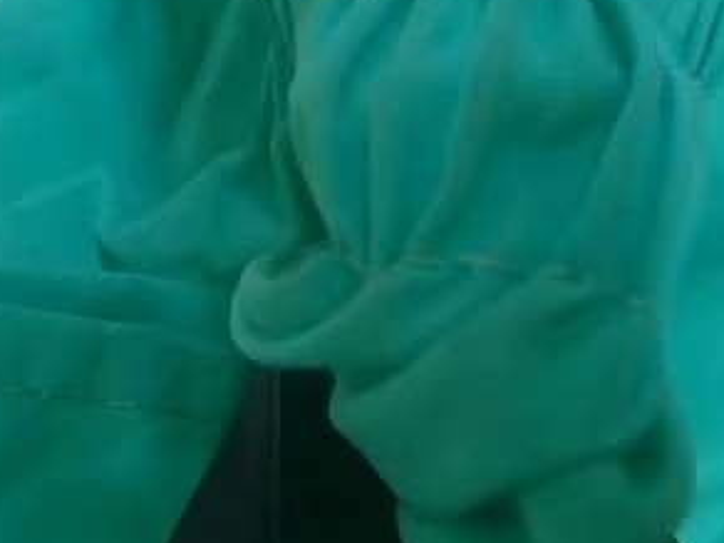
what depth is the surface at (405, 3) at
The surface at (405, 3) is at a depth of 64mm.
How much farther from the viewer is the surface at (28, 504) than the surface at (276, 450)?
The additional distance from the camera to the surface at (28, 504), beyond the surface at (276, 450), is 28mm.
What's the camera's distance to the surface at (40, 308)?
The camera depth at the surface at (40, 308) is 98mm.
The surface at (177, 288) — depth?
The surface at (177, 288) is at a depth of 99mm.
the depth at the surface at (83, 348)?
By my estimate, the surface at (83, 348) is 94mm from the camera.
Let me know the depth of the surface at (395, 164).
From the viewpoint of this photo, the surface at (395, 164) is 62mm away.
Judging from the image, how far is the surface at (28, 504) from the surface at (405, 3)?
The direct distance between the surface at (28, 504) and the surface at (405, 3) works out to 59mm.
